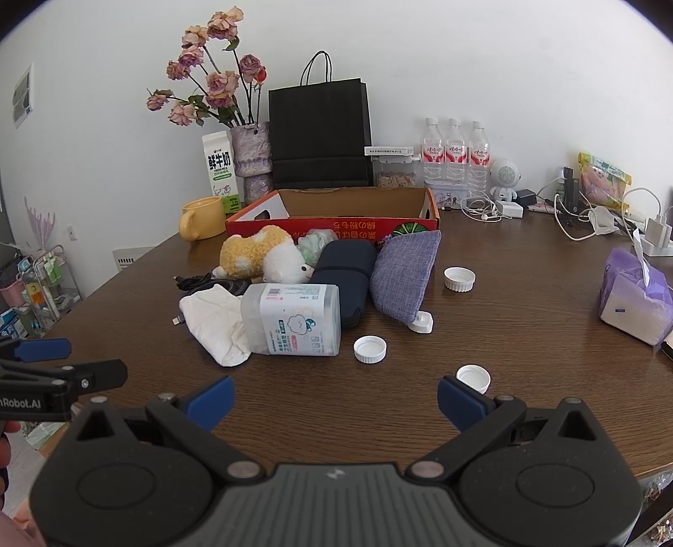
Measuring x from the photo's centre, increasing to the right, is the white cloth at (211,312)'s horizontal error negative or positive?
Negative.
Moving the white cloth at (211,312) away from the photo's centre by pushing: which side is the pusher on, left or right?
Right.
